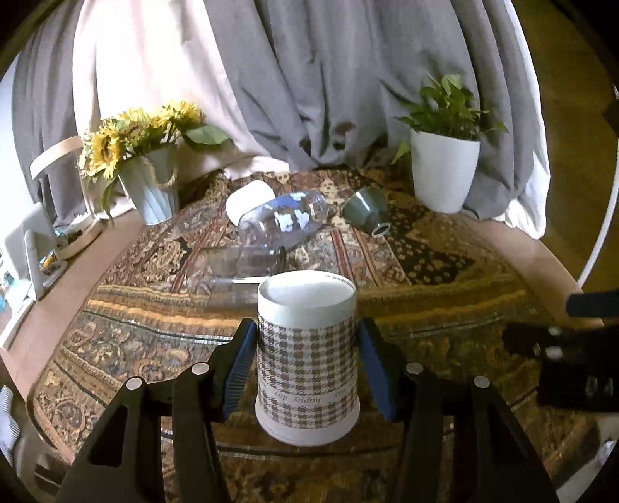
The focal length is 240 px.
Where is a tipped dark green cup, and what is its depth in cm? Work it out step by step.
Position in the image: (366, 210)
Edges: (360, 189), (369, 235)
Size in the image = √((369 − 360)² + (235 − 189)²) = 47 px
True size ≈ 6.7 cm
Depth = focal length × true size / size in the image = 240 × 6.7 / 47 = 34.2 cm
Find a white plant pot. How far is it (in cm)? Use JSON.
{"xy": [444, 175], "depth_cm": 35.0}
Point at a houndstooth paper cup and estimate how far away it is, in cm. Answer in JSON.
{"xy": [306, 356], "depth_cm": 9.9}
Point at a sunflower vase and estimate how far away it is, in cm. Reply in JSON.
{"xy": [151, 190], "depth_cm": 39.9}
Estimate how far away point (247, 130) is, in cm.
52.1
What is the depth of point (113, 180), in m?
0.304
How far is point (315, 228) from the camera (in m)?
0.335
